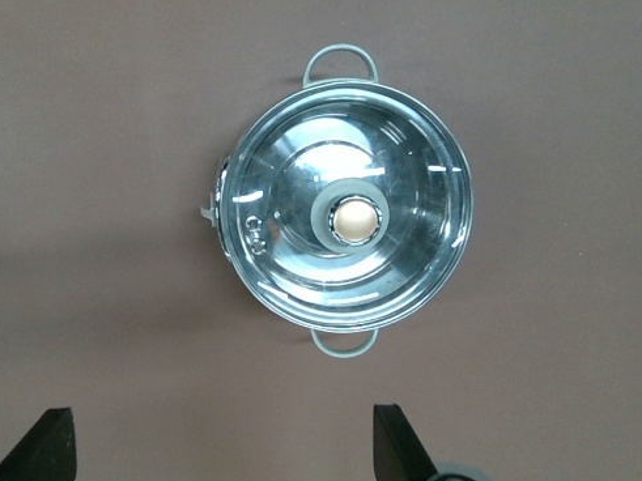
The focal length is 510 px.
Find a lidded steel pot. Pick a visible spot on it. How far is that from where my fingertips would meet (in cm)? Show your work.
Where the fingertips would meet: pixel (224, 415), depth ~ 16.4 cm
Lidded steel pot: pixel (351, 224), depth ~ 43.1 cm
Ahead = object depth - fingertip depth = 43.1 - 16.4 = 26.7 cm
Right of the fingertips ~ 9.0 cm
Down from the fingertips ~ -6.5 cm
Straight-line distance = sqrt(ahead**2 + right**2 + down**2) = sqrt(26.7**2 + 9.0**2 + (-6.5)**2) = 28.9 cm
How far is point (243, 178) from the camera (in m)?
0.520
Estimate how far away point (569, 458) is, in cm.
66.2
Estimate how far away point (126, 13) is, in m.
0.578
